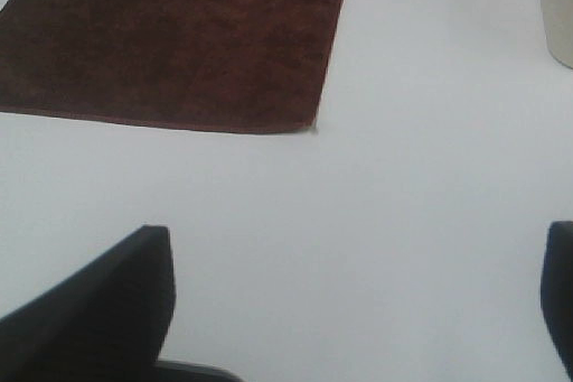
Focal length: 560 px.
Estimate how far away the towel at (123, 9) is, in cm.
53.5
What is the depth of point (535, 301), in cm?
35.2
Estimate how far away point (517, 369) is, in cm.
32.8
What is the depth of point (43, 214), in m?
0.402
